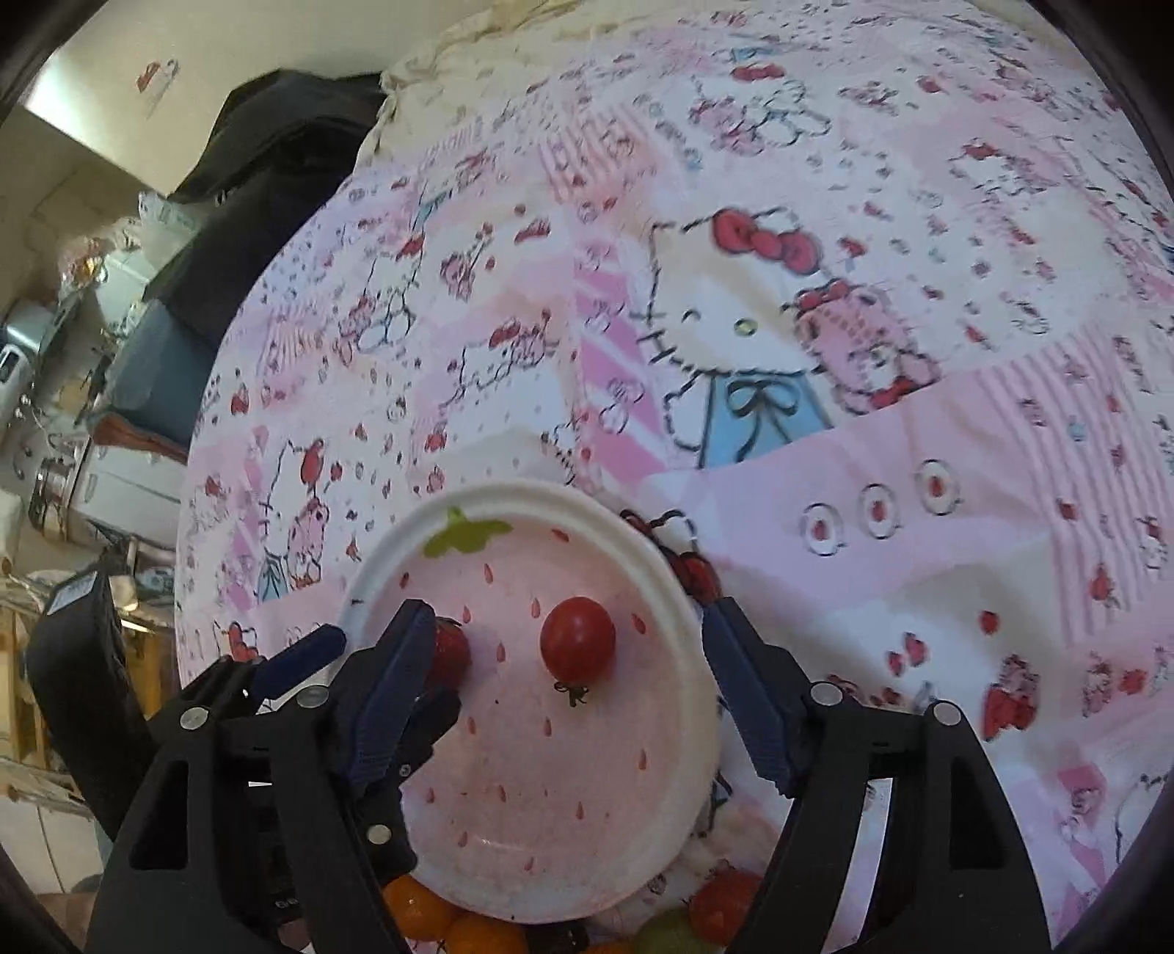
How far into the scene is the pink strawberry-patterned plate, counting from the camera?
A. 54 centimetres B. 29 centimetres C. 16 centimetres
C
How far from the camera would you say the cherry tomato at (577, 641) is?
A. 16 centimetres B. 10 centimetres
A
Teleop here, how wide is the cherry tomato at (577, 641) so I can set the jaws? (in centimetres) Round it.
3 centimetres
